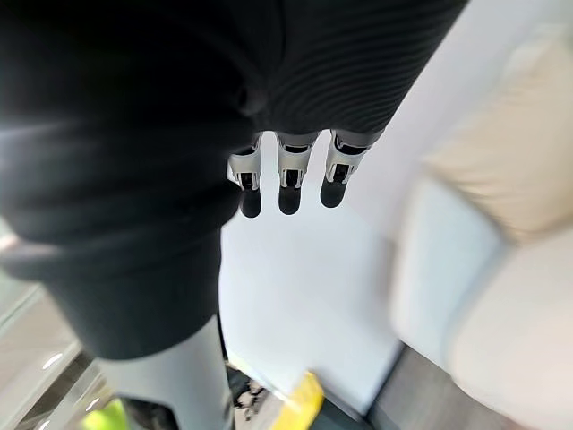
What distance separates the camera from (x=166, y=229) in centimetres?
5.6

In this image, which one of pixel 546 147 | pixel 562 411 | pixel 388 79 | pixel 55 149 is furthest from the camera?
pixel 546 147

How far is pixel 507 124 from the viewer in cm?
53.8

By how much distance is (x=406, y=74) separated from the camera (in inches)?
2.66

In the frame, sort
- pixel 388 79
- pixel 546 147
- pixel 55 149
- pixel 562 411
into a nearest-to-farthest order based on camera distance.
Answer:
pixel 55 149 → pixel 388 79 → pixel 562 411 → pixel 546 147

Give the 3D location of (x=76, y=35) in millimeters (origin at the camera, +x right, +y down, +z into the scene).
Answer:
(-31, -29, 40)

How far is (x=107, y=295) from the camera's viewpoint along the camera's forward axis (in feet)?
0.189

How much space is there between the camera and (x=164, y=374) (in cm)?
6.9

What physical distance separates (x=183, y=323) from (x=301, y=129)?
68 mm

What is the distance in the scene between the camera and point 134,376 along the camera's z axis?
0.068 meters

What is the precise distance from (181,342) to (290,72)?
71 millimetres

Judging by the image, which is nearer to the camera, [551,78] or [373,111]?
[373,111]

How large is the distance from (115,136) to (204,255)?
0.103ft

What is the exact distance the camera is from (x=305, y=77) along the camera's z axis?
0.217 feet

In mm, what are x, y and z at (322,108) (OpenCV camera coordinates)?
(13, -34, 78)

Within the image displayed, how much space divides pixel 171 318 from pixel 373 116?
7.9cm

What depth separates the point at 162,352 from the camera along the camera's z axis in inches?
2.62

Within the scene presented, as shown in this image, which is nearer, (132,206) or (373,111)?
(132,206)

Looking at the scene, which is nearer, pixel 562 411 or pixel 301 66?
pixel 301 66

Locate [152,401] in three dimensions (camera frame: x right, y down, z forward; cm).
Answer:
(-3.3, 4.5, 7.0)

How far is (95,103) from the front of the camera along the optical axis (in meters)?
0.045

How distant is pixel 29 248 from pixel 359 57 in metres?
0.080

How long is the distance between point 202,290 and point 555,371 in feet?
1.740
